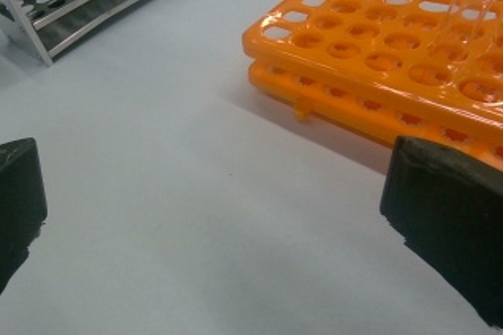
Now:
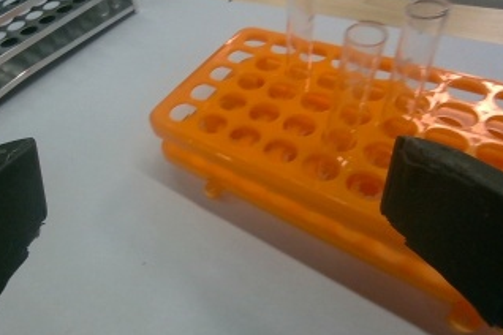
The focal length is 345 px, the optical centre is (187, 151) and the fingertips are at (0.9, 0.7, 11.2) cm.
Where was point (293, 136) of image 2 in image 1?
[396, 50]
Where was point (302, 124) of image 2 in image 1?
[405, 40]
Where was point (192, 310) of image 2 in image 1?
[279, 216]
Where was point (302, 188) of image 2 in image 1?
[407, 95]
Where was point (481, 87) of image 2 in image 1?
out of view
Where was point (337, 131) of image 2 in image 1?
[446, 44]
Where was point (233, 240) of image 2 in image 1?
[320, 158]
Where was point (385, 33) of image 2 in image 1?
out of view
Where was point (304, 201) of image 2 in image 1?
[408, 107]
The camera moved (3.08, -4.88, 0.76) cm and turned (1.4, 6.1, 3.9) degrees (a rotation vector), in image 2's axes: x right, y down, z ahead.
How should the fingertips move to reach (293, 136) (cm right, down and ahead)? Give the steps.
Match in image 1: (396, 50)
Lens distortion: small
Corrected for the turn = (396, 50) rotated by (-1.4, -6.1, -3.9) degrees = (341, 52)
Disparity in y = 52 − 136 = -84 px
Pixels from centre = 52 − 151 = -99 px
Depth = (focal length × move down − pixels from centre × move ahead) ÷ disparity = (345 × (-4.88) − (-99) × 0.76) ÷ (-84) = (-1683.6 − (-75.24)) ÷ (-84) = -1608.36 ÷ (-84) = 19.1 cm
Right of the camera = (x − centre x) × depth ÷ focal length = (293 − 187) × 19.1 ÷ 345 = 5.9 cm
Down from the camera = (y − centre y) × depth ÷ focal length = (136 − 151) × 19.1 ÷ 345 = -0.8 cm
Offset = (right, down, depth) − fingertips = (5.9, -0.8, 19.1) − (0.9, 0.7, 11.2) = (5.0, -1.5, 7.9) cm
Between the fingers? no
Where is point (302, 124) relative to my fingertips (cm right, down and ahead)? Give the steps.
Match in image 1: (405, 40)
Lens distortion: small
Corrected for the turn = (405, 40) rotated by (-1.4, -6.1, -3.9) degrees = (348, 43)
Disparity in y = 43 − 124 = -81 px
Pixels from centre = 43 − 151 = -108 px
Depth = (focal length × move down − pixels from centre × move ahead) ÷ disparity = (345 × (-4.88) − (-108) × 0.76) ÷ (-81) = (-1683.6 − (-82.08)) ÷ (-81) = -1601.52 ÷ (-81) = 19.8 cm
Right of the camera = (x − centre x) × depth ÷ focal length = (302 − 187) × 19.8 ÷ 345 = 6.6 cm
Down from the camera = (y − centre y) × depth ÷ focal length = (124 − 151) × 19.8 ÷ 345 = -1.5 cm
Offset = (right, down, depth) − fingertips = (6.6, -1.5, 19.8) − (0.9, 0.7, 11.2) = (5.7, -2.2, 8.6) cm
Between the fingers? no
